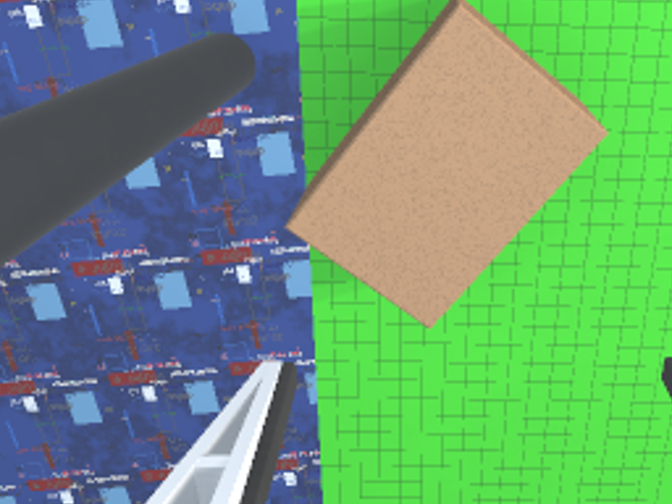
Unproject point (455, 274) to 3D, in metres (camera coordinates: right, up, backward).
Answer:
(0.038, -0.007, -0.224)

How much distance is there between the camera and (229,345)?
133.9cm

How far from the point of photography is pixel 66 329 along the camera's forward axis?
1.368 m

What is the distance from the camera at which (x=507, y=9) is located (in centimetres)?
23.6

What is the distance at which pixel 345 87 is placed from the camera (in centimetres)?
25.5

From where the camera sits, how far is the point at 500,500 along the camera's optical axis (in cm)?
31.7

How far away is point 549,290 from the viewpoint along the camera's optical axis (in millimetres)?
274

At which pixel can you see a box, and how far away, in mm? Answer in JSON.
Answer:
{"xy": [444, 164], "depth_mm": 210}

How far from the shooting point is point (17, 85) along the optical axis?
120.3cm

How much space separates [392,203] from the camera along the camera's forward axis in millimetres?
218

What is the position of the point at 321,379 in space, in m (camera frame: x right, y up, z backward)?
(-0.005, -0.052, -0.304)
